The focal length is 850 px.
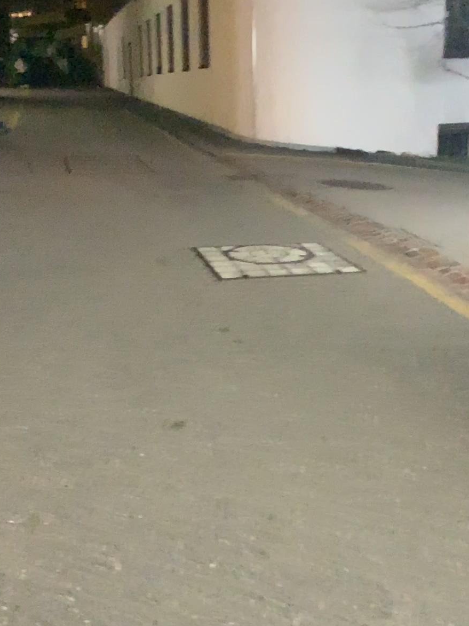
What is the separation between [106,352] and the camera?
4312 millimetres

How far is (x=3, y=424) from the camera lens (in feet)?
11.4

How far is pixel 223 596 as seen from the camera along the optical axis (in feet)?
7.96

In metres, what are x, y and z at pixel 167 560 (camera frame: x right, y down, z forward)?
(-0.20, 0.74, 2.59)

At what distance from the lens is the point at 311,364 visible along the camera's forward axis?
421cm

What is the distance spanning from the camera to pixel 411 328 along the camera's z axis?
474 centimetres

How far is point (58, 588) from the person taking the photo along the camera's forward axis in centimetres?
244

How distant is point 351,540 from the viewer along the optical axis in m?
2.71

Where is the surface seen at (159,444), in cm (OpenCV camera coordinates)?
(-30, 51, 335)

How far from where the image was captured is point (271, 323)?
476 cm

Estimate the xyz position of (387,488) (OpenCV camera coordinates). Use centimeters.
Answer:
(54, 62, 304)

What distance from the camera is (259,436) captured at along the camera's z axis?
3.44m
